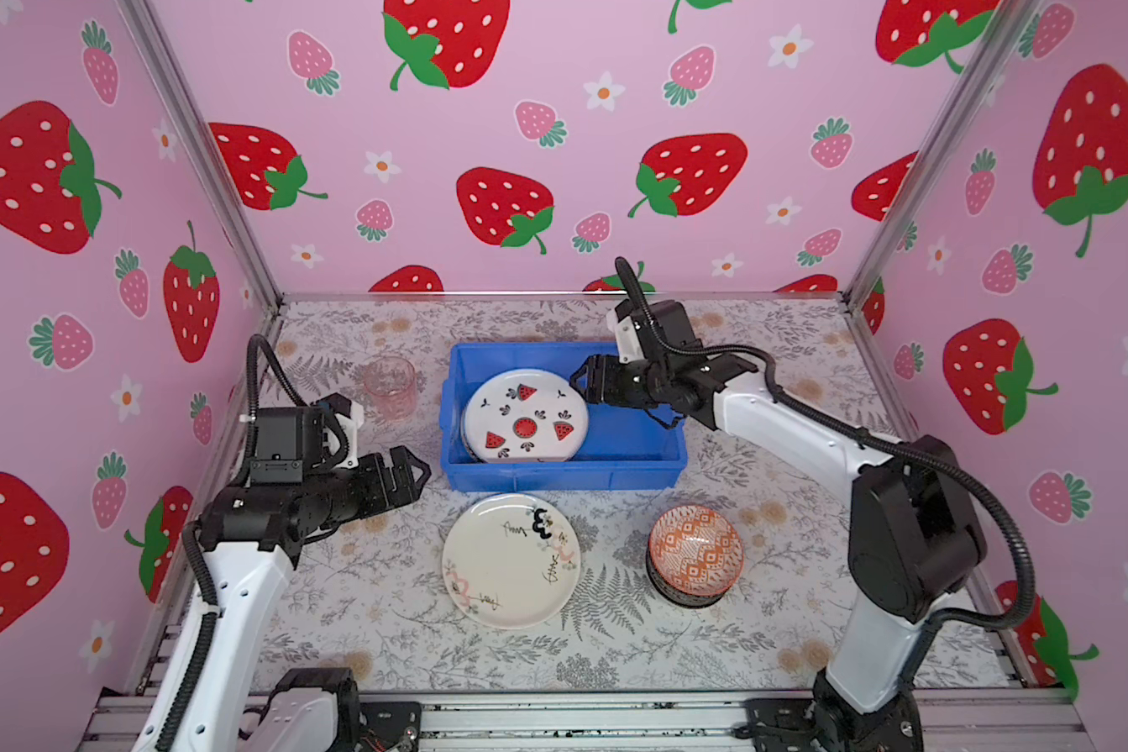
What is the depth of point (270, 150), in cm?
102.5
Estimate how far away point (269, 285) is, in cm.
122.4
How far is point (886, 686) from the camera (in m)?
0.612
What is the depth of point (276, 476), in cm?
58.5
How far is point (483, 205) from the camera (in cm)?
111.6
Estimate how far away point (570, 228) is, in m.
1.162
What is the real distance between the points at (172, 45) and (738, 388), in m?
0.922
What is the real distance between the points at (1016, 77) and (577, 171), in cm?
65.0
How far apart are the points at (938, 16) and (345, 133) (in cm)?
90.3
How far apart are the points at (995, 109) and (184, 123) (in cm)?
123.3
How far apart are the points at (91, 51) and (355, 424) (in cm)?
58.5
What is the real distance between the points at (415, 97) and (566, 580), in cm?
76.0
